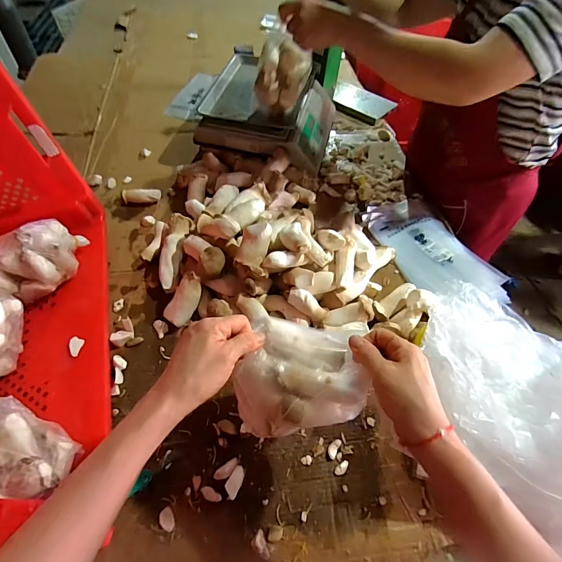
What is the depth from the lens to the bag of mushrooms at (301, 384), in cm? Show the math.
Edge pixels: (232, 382), (368, 382)
Actual span across the line of sight ≈ 14.8 cm
Span in pixels = 368 − 232 = 136 px
Focal length ≈ 350 px
Depth = focal length × actual span / span in pixels = 350 × 14.8 / 136 = 38.1 cm
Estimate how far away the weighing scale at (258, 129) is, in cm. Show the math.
Edge pixels: (200, 103), (329, 137)
Actual span across the line of sight ≈ 35.8 cm
Span in pixels = √((329 − 200)² + (137 − 103)²) = 133 px
Depth = focal length × actual span / span in pixels = 350 × 35.8 / 133 = 94.2 cm
